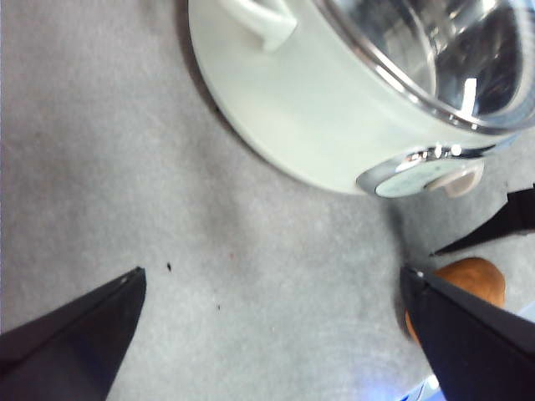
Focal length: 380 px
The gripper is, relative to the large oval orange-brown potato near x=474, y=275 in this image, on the left.
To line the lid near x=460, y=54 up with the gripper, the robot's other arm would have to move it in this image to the left.
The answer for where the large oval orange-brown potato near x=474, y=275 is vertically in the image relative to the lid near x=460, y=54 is down.
